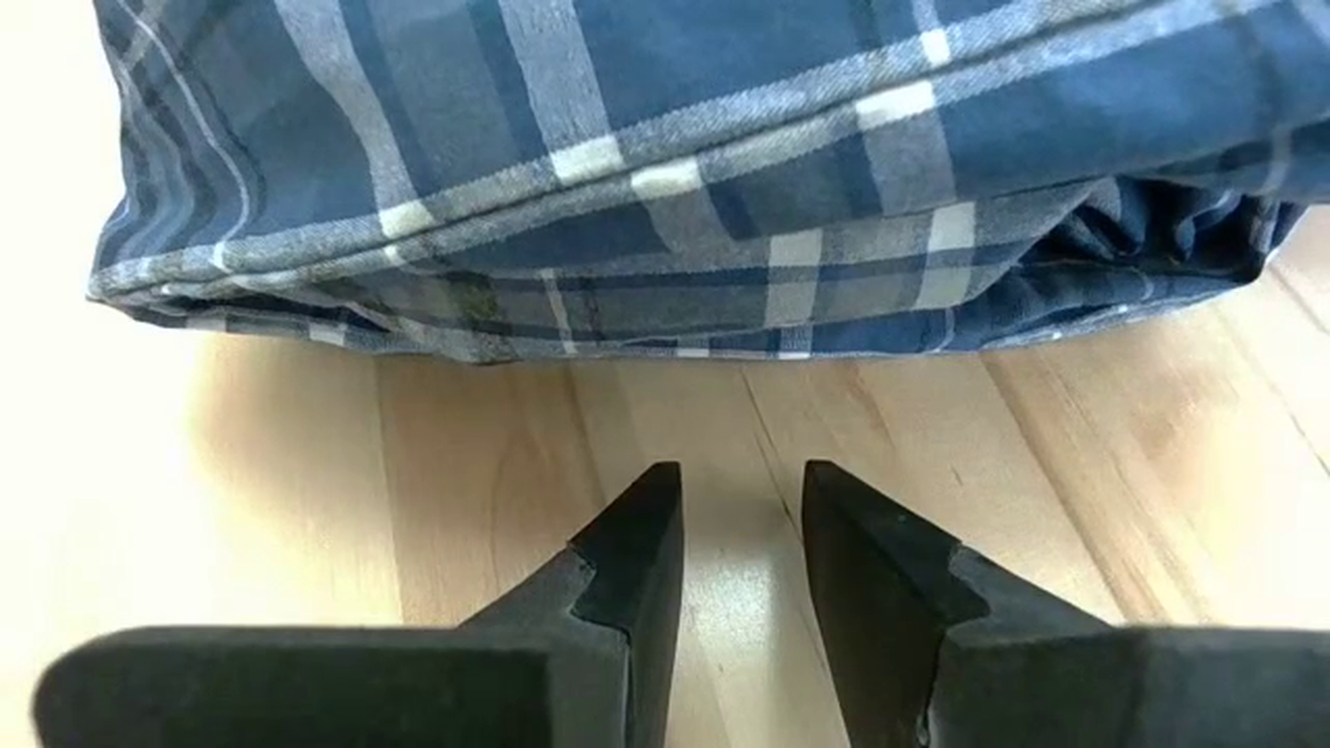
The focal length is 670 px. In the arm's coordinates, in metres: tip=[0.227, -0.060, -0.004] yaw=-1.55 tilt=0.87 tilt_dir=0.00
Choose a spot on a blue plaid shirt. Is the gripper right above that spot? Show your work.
Blue plaid shirt: pixel (686, 169)
Spot straight below the gripper: (723, 529)
Offset right in the picture ≈ -0.011 m
Offset up in the picture ≈ 0.011 m
Picture right, in the arm's axes = (cos(yaw), sin(yaw)) = (cos(-1.55), sin(-1.55)) = (0.021, -1.000)
Picture up, in the arm's axes = (-sin(yaw), cos(yaw)) = (1.000, 0.021)
Move = offset right × picture right + offset up × picture up = -0.011 × (0.021, -1.000) + 0.011 × (1.000, 0.021) = (0.011, 0.011) m
Goal = tip + move = (0.227, -0.060) + (0.011, 0.011) = (0.238, -0.049) m
Distance to move = √(0.011² + 0.011²) = 0.016 m
Lined up (within 0.02 m)? 0.016 < 0.02, so yes
